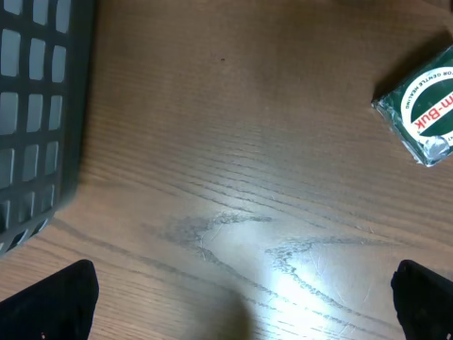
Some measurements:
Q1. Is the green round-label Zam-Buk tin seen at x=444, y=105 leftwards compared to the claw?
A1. No.

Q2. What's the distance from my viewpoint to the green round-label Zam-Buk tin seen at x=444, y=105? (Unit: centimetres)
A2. ~21.4 cm.

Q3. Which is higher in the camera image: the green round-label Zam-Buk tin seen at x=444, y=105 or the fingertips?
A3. The green round-label Zam-Buk tin seen at x=444, y=105.

